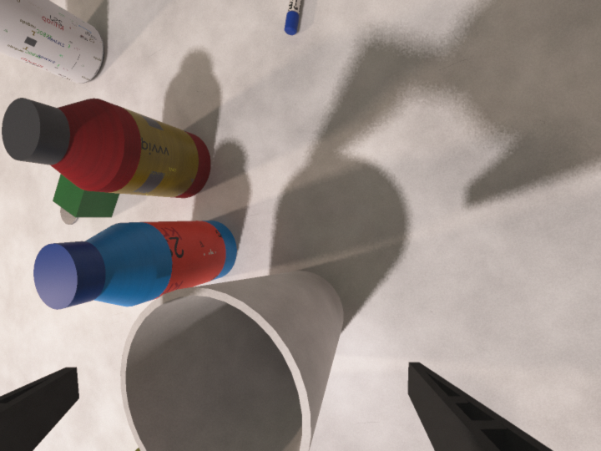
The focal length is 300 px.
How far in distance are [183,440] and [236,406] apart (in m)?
0.03

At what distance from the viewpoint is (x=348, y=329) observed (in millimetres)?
206

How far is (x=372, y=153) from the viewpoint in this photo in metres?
0.20

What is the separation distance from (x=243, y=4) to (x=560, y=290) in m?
0.28

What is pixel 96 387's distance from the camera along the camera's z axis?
294 mm

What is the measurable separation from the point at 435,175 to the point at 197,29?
0.21 metres

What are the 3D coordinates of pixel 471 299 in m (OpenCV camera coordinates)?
(0.102, 0.044, 0.180)

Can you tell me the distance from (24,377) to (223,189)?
328 millimetres

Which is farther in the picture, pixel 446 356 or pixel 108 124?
pixel 446 356

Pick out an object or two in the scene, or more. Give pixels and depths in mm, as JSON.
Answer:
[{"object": "cube", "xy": [83, 200], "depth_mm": 249}, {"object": "bottle", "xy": [133, 262], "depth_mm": 153}, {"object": "cup", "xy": [232, 365], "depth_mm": 178}]

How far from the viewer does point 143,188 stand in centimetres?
19.6

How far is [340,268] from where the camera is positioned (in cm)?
20.7

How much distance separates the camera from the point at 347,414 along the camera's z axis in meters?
0.21

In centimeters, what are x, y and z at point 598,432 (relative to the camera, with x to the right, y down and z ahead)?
(15.9, 11.0, 16.1)

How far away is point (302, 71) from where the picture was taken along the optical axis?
212 millimetres

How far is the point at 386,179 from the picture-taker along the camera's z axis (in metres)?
0.19

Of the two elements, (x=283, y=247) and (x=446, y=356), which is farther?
(x=283, y=247)
